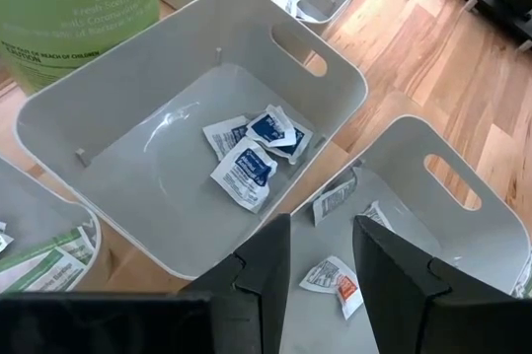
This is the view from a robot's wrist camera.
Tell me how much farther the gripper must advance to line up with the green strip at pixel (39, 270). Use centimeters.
about 6.7 centimeters
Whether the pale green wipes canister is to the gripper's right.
no
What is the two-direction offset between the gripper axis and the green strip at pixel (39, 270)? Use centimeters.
left by 16.8 centimeters, then down by 6.5 centimeters
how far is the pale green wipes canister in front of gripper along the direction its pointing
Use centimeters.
about 8.8 centimeters
